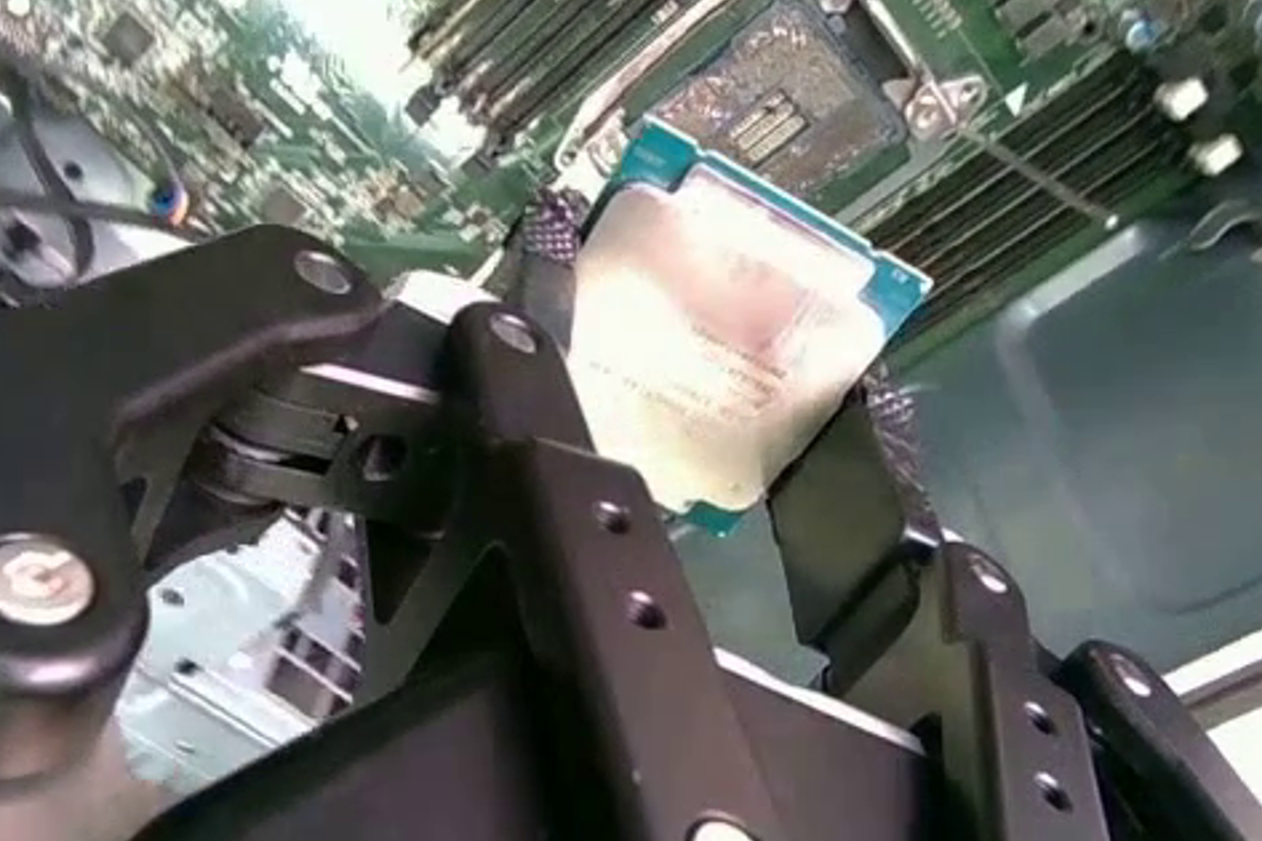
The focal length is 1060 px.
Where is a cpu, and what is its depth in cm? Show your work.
Pixel: (761, 308)
Edge pixels: (575, 259), (831, 413)
Apparent size = √((831 − 575)² + (413 − 259)²) = 299 px
Real size ≈ 4.2 cm
Depth = focal length × real size ÷ apparent size = 1060 × 4.2 ÷ 299 = 14.9 cm
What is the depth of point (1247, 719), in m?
0.199
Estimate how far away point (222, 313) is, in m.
0.091
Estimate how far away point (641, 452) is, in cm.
15.3
